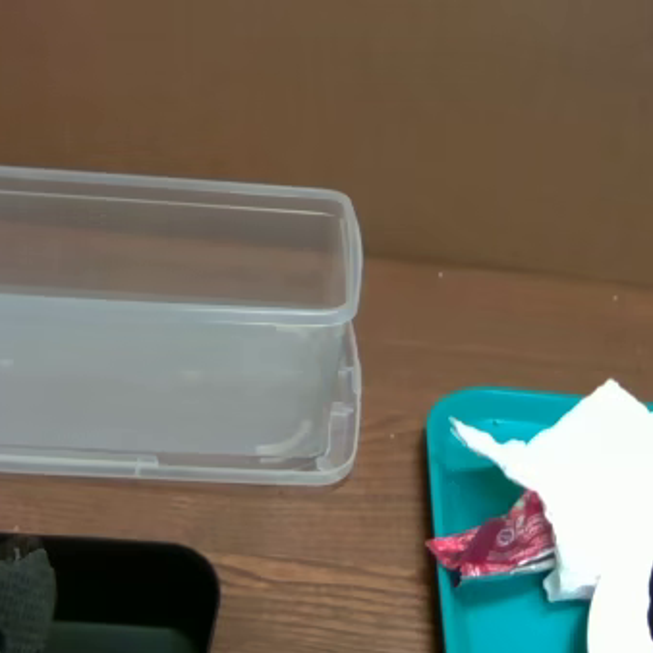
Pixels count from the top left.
(1) Closer to the jaws, the teal tray located at (514, 636) or is it the white napkin located at (638, 480)?
A) the white napkin
B) the teal tray
Solution: B) the teal tray
